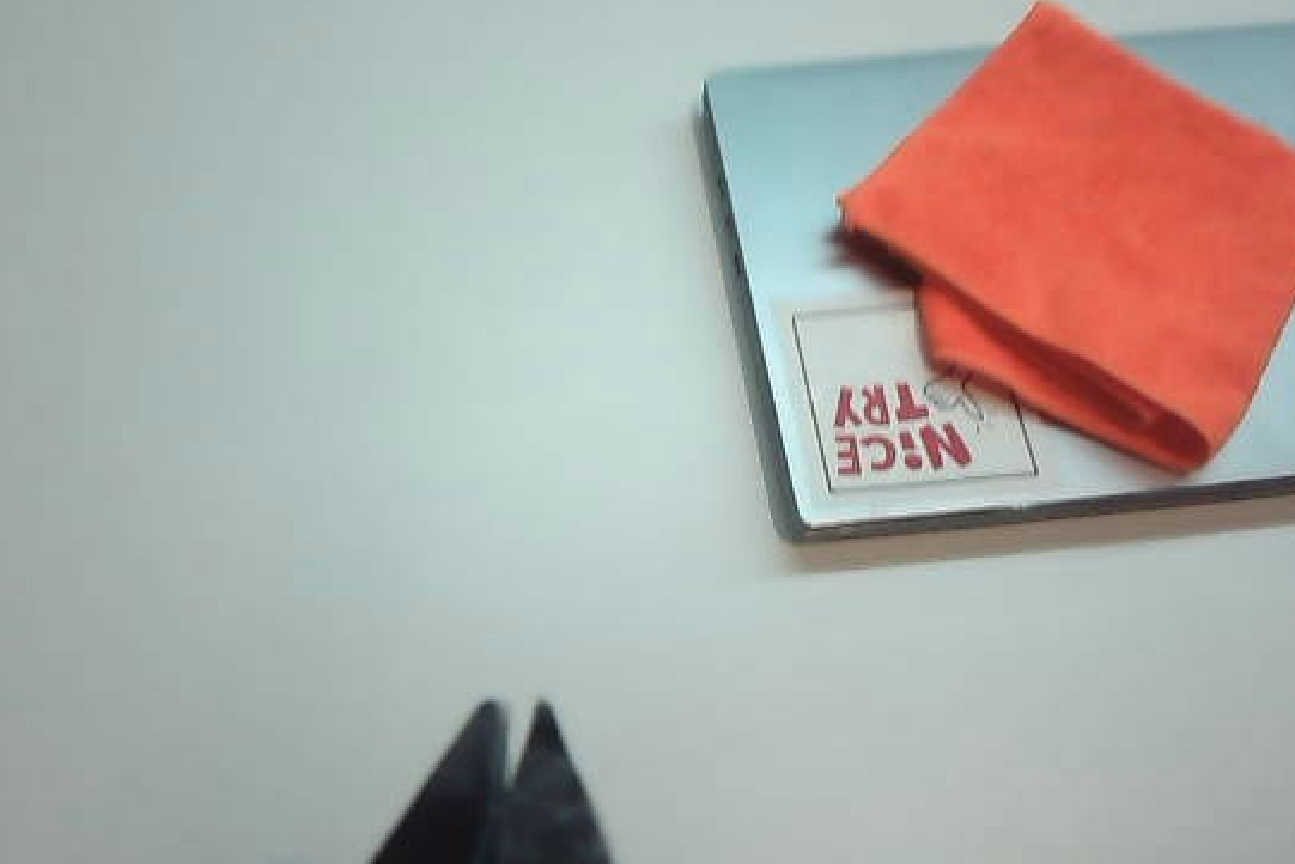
Because of the bright orange rag, which side of the frame is the safe lane, right or left?
A. right B. left
B. left

Is it false that the silver laptop sits left of the photo's centre?
A. yes B. no
A. yes

In normalised coordinates running from -1 at the left edge to +1 at the right edge, is the silver laptop's horizontal coordinate negative or positive?
A. negative B. positive
B. positive

